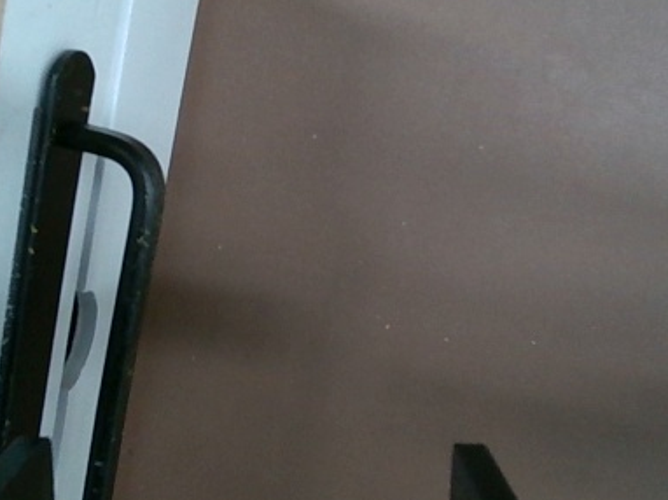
distance from camera to the drawer seen at 107,28 in centimetres? Tell me briefly.
Answer: The camera is 21.5 cm from the drawer seen at 107,28.
Guess how far point 268,238 is from the lens. Give it in centimetres. Tell me briefly.
Answer: Roughly 35.9 cm from the viewpoint.
Quick check: how far is the drawer seen at 107,28 from point 623,446 in centimetres? Tell me briefly.
Answer: About 33.4 cm.
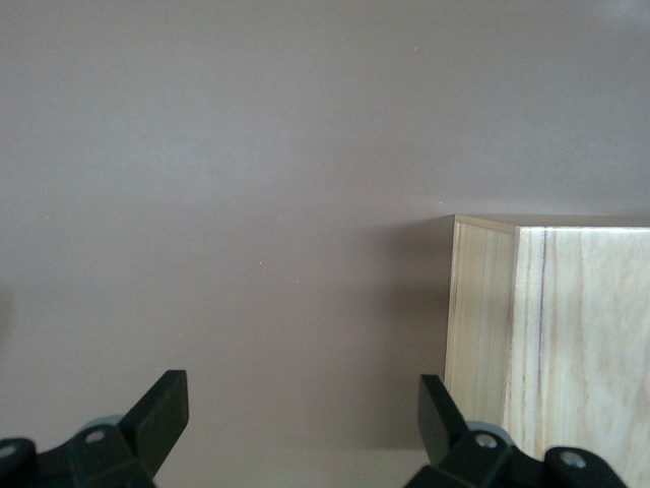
distance from camera to the box seen at 554,346 in centimetres? Tell me briefly.
Answer: The camera is 43.6 cm from the box seen at 554,346.
Guess how far point 34,175 is from the lens. Give it in centimetres. Tell me briefly.
Answer: Roughly 60.8 cm from the viewpoint.
Quick check: how far is the box seen at 554,346 from point 232,41 in centimetres? Tell me briefly.
Answer: About 59.7 cm.
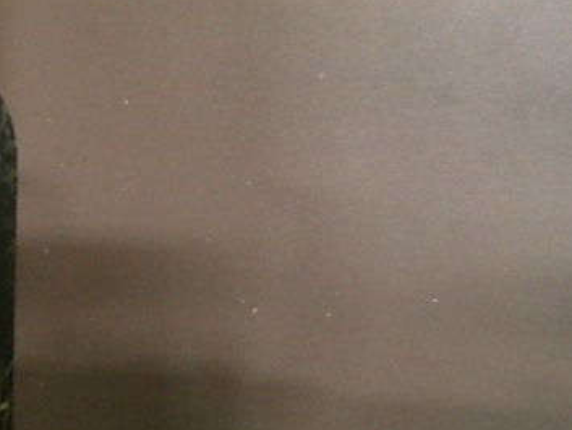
distance from camera to point 86,404 in centimetres? Tell me briefly.
Answer: The camera is 28.2 cm from point 86,404.
Guess how far point 414,313 is from the lens. Give it in centimetres. Tell me briefly.
Answer: Roughly 27.9 cm from the viewpoint.
Quick check: how far is point 170,367 from point 198,313 in centimetres? Tell me briefly.
Answer: About 2.8 cm.
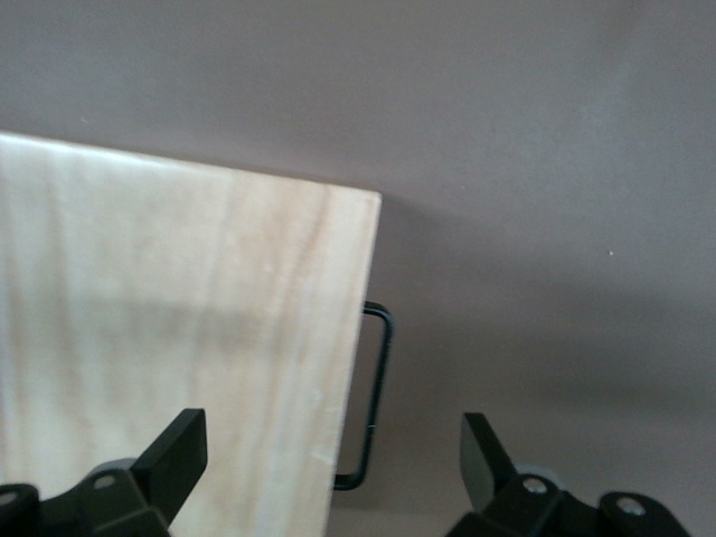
distance from camera to point 367,482 in centimetres? Tell me briefly.
Answer: The camera is 55.0 cm from point 367,482.
Guess how far point 445,131 is from the lens. Give it in centimetres. Tell me briefly.
Answer: Roughly 46.4 cm from the viewpoint.
Quick check: how far is point 49,407 from point 445,131 in centimetres? Tell me briefly.
Answer: About 42.1 cm.
